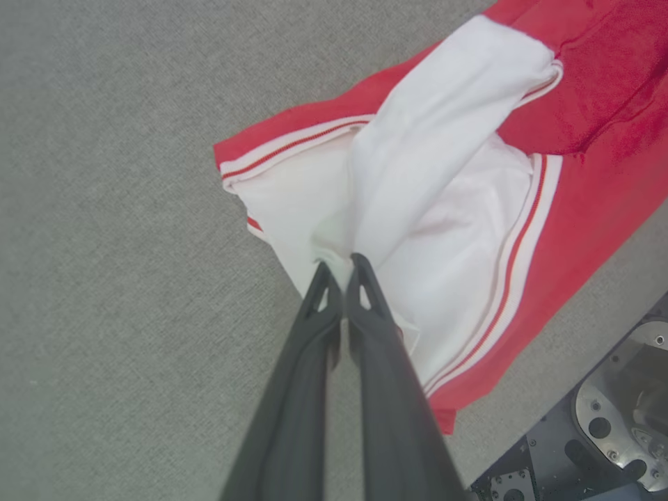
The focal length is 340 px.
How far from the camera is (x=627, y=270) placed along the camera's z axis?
0.207 m

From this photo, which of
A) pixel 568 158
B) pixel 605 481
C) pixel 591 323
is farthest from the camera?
pixel 605 481

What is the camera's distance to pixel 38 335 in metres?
0.222

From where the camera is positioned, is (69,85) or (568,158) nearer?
(568,158)

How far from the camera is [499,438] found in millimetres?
216

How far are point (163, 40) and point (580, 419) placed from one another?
57.9 centimetres

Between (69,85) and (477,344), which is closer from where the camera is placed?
(477,344)

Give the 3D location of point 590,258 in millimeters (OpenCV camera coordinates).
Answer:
(160, 5, 199)

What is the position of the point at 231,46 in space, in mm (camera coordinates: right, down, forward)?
(-64, -128, 215)

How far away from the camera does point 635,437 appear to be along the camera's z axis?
15.11 inches

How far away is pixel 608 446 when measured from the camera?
397mm

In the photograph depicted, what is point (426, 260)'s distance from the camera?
0.191 m

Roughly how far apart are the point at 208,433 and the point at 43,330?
0.399 ft

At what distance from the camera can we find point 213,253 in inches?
8.31

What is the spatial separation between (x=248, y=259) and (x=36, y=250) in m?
0.137

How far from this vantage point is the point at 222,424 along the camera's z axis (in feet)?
0.693

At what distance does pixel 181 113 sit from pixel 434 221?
0.168m

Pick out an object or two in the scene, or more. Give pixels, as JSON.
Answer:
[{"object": "white sleeve", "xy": [406, 161]}]
